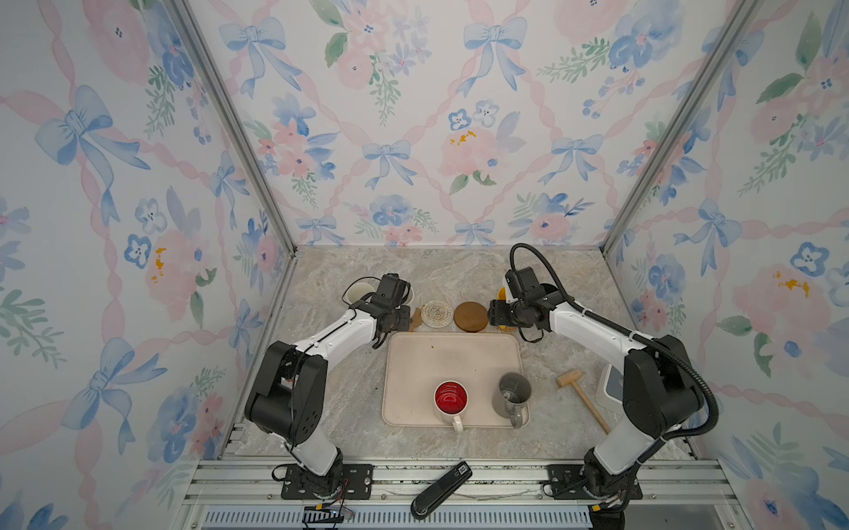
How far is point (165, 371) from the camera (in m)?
0.670
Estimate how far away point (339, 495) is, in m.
0.734
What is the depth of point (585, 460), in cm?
70.3
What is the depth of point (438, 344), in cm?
97.8
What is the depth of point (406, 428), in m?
0.831
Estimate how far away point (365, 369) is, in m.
0.930
